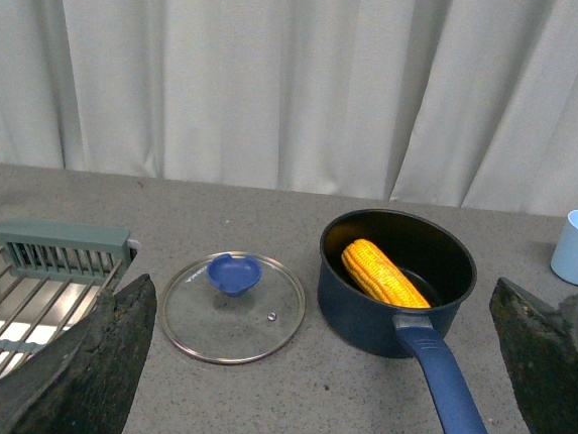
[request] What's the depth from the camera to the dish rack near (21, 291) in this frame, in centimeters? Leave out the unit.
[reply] 56.5
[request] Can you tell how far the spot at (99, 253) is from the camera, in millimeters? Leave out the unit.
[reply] 581
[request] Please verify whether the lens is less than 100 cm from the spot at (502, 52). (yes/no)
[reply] yes
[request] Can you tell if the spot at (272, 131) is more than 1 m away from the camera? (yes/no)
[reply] no
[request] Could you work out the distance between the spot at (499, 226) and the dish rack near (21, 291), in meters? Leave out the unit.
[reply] 0.746
